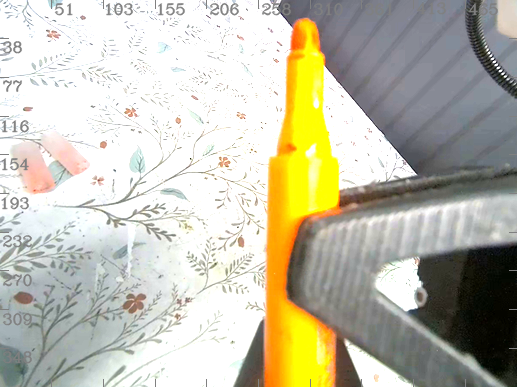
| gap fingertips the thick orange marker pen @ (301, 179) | 6.3 cm |
